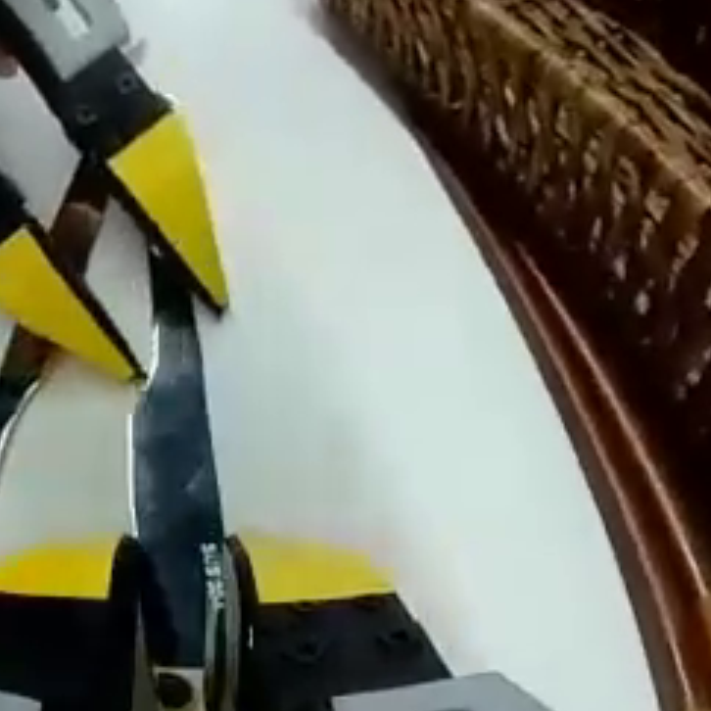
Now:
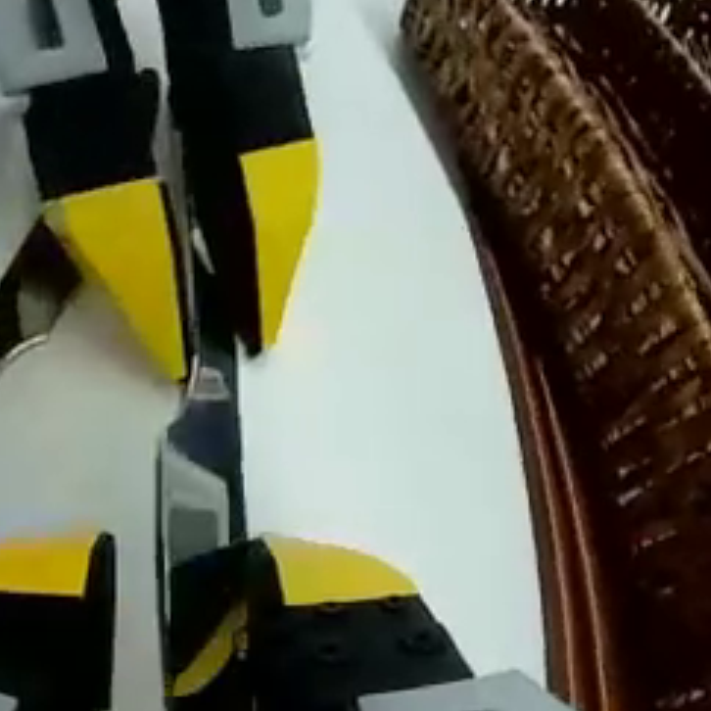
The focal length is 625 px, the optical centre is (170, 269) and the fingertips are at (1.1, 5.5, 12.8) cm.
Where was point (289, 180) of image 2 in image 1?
[160, 162]
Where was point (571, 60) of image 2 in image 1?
out of view
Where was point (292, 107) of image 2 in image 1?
[137, 100]
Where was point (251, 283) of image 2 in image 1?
[177, 257]
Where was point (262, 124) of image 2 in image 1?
[115, 128]
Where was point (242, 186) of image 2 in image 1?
[125, 185]
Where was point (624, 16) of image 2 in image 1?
out of view
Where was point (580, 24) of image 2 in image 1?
out of view
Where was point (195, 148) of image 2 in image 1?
[90, 173]
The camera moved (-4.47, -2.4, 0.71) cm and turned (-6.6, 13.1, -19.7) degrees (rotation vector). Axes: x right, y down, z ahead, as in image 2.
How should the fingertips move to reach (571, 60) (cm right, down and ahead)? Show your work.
In image 1: out of view, so can't triangulate
Depth ~ 21.0 cm
Right of the camera ~ 16.7 cm
Down from the camera ~ -8.7 cm
Offset = (right, down, depth) - fingertips = (16.7, -8.7, 21.0) - (1.1, 5.5, 12.8) = (15.6, -14.2, 8.2) cm
Between the fingers? no
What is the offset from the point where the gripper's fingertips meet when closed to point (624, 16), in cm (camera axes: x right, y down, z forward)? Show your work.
In image 1: out of view, so can't triangulate
Depth ~ 17.9 cm
Right of the camera ~ 17.6 cm
Down from the camera ~ -9.8 cm
Offset = (right, down, depth) - fingertips = (17.6, -9.8, 17.9) - (1.1, 5.5, 12.8) = (16.5, -15.3, 5.1) cm
Between the fingers? no
